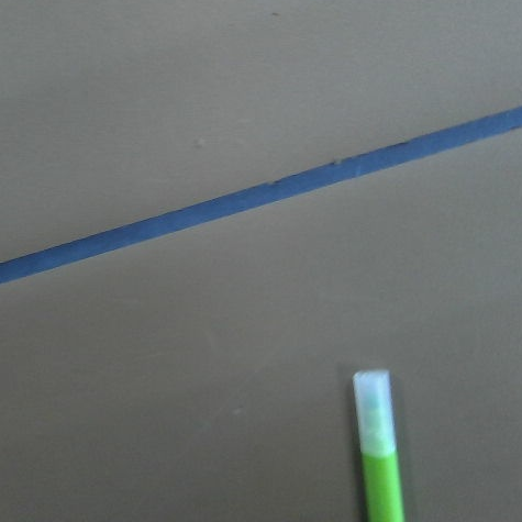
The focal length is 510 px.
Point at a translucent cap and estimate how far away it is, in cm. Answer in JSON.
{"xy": [373, 396], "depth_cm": 25.0}
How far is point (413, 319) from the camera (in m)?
0.249
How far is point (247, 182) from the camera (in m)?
0.250
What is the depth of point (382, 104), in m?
0.248
